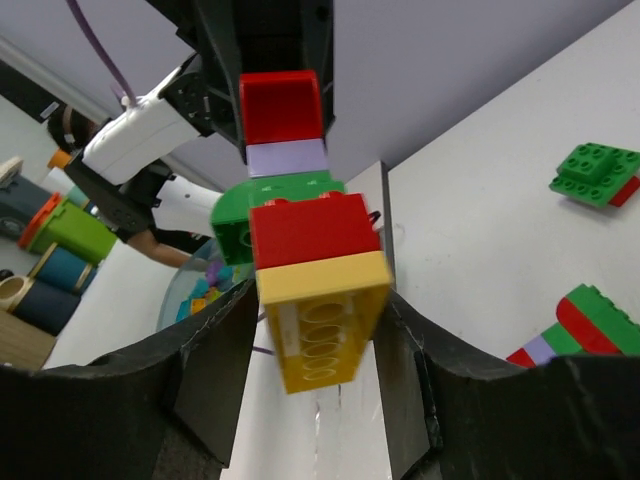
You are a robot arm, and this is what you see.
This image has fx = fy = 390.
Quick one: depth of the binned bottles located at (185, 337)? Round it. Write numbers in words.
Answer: can't see any binned bottles
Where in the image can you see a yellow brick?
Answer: (325, 320)
